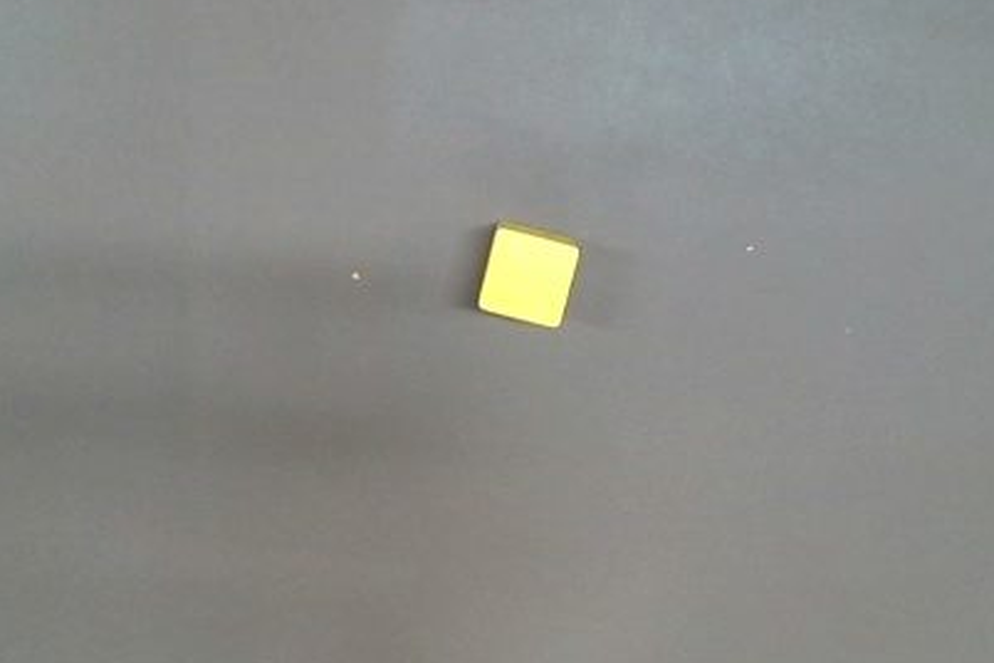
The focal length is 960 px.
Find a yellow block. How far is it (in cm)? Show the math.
Pixel: (530, 270)
Endpoints: (519, 317), (540, 231)
Size in the image = √((540 - 519)² + (317 - 231)²) = 89 px
Actual size ≈ 5.2 cm
Depth = focal length × actual size / size in the image = 960 × 5.2 / 89 = 56.1 cm
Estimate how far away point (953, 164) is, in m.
0.573
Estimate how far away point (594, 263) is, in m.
0.602
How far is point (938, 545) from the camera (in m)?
0.628
